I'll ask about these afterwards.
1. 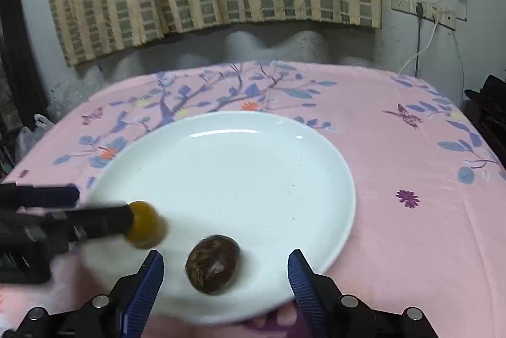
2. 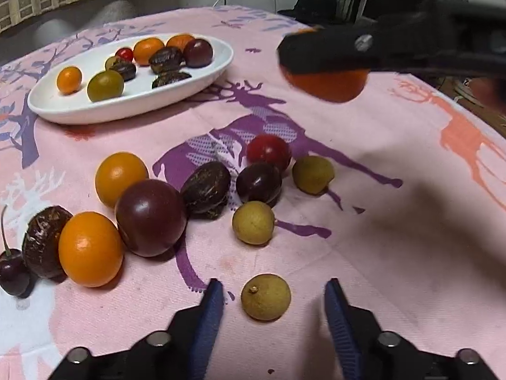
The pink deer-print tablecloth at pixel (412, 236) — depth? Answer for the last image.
About 17.8 cm.
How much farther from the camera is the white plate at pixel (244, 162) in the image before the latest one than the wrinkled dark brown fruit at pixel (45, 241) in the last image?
15.1 cm.
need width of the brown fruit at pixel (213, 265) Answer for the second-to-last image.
About 3.5 cm.
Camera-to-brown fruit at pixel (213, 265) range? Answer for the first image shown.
About 15.1 cm.
